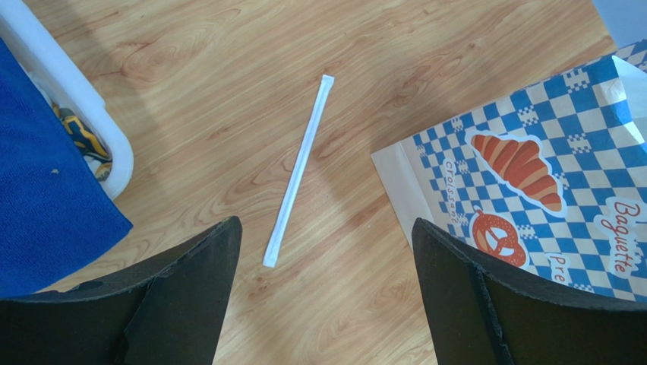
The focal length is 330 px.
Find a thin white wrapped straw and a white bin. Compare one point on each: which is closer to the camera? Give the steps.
Thin white wrapped straw: at (298, 169), depth ≈ 39.2 cm
White bin: at (77, 98), depth ≈ 24.5 cm
Comparison: 24.5 < 39.2
Closer: white bin
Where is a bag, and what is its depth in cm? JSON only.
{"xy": [547, 168], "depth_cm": 21.0}
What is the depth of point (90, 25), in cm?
34.3
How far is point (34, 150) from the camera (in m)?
0.236
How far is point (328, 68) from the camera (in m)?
0.412
